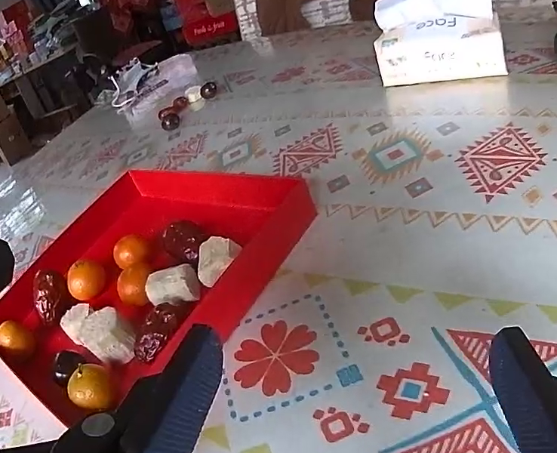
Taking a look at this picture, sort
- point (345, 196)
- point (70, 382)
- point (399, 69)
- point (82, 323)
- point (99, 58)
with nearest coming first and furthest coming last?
point (70, 382), point (82, 323), point (345, 196), point (399, 69), point (99, 58)

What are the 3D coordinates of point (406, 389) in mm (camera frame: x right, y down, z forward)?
(62, 83, 217)

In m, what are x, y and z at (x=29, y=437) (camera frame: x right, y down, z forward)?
(-0.189, 0.153, 0.280)

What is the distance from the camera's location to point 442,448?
0.608 feet

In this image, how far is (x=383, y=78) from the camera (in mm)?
483

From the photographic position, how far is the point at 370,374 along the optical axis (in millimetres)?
233

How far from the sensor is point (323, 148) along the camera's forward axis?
1.442ft

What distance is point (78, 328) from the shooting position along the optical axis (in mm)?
328

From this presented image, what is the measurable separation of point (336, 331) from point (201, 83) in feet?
2.057

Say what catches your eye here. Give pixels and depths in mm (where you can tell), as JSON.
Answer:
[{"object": "tray", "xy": [278, 191]}, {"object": "oranges", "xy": [87, 279], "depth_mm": 363}, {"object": "tissue box", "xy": [441, 44], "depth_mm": 432}]

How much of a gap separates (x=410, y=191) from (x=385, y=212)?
0.095 feet

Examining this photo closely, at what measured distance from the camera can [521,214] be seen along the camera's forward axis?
27.7 cm

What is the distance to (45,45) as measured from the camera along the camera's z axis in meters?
3.494

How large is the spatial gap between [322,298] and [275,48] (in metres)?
0.620

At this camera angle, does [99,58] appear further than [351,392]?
Yes

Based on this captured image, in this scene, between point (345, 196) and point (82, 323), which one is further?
point (345, 196)

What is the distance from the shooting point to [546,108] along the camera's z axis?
1.182ft

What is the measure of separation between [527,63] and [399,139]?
19.8cm
